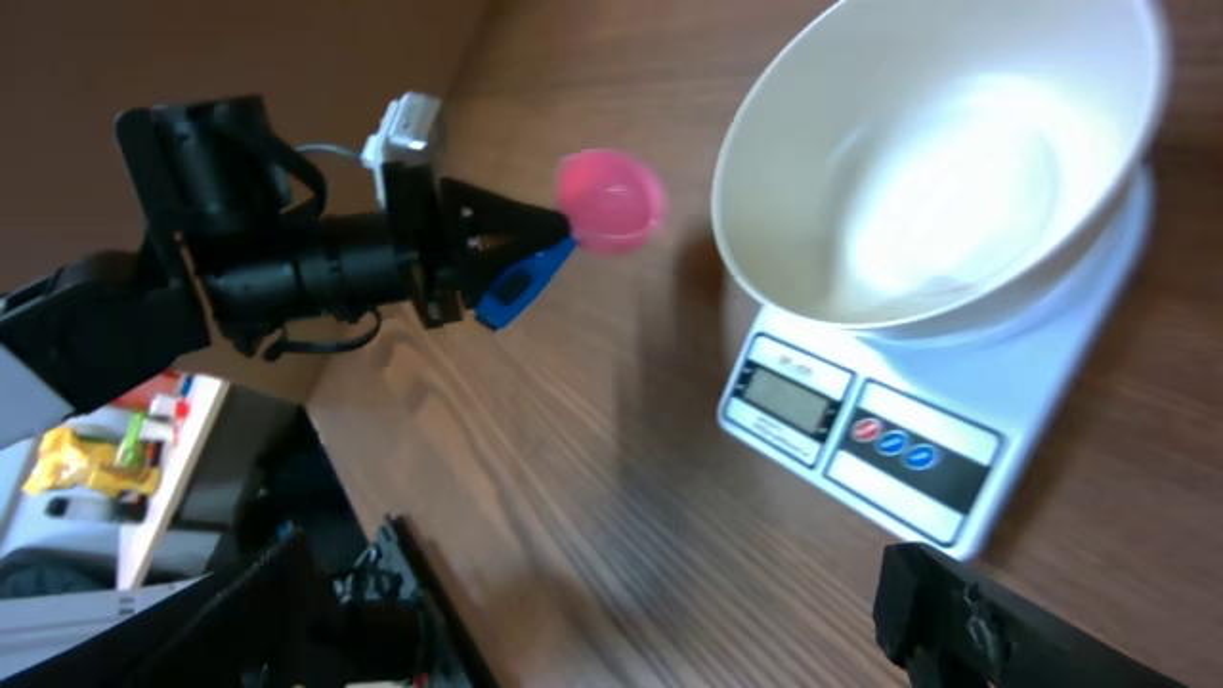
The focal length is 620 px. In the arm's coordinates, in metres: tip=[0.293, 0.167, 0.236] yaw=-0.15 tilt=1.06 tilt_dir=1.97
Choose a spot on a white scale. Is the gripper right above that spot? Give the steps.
White scale: at (906, 421)
Where the gripper would land: (1006, 600)
Gap right in the picture ≈ -0.020 m
Gap up in the picture ≈ 0.078 m
Picture right, in the arm's axes = (cos(yaw), sin(yaw)) = (cos(-0.15), sin(-0.15)) = (0.989, -0.149)
Picture up, in the arm's axes = (-sin(yaw), cos(yaw)) = (0.149, 0.989)
Move = gap right × picture right + gap up × picture up = -0.020 × (0.989, -0.149) + 0.078 × (0.149, 0.989) = (-0.008, 0.080) m
Goal = tip + move = (0.293, 0.167) + (-0.008, 0.080) = (0.285, 0.247) m
Distance to move = √((-0.008)² + 0.080²) = 0.080 m
Lined up (within 0.02 m)? 0.080 ≥ 0.02, so no
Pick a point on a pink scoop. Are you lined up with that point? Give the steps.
Pink scoop: at (608, 190)
Where the gripper would land: (1006, 600)
Gap right in the picture ≈ -0.150 m
Gap up in the picture ≈ 0.240 m
Picture right, in the arm's axes = (cos(yaw), sin(yaw)) = (cos(-0.15), sin(-0.15)) = (0.989, -0.149)
Picture up, in the arm's axes = (-sin(yaw), cos(yaw)) = (0.149, 0.989)
Move = gap right × picture right + gap up × picture up = -0.150 × (0.989, -0.149) + 0.240 × (0.149, 0.989) = (-0.113, 0.260) m
Goal = tip + move = (0.293, 0.167) + (-0.113, 0.260) = (0.180, 0.427) m
Distance to move = √((-0.113)² + 0.260²) = 0.283 m
Lined up (within 0.02 m)? 0.283 ≥ 0.02, so no
